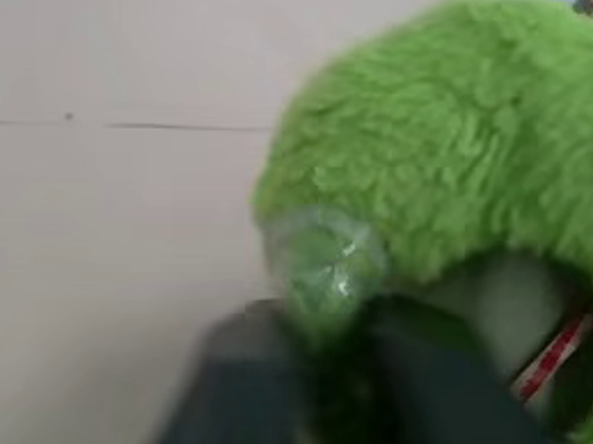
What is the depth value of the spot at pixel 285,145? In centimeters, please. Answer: 10.3 cm.
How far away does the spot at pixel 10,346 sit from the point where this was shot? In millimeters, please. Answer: 220 mm.
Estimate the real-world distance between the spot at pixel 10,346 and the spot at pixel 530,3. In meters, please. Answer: 0.162 m.
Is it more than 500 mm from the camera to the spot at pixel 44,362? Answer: No.
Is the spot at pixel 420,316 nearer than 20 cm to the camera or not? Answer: Yes.
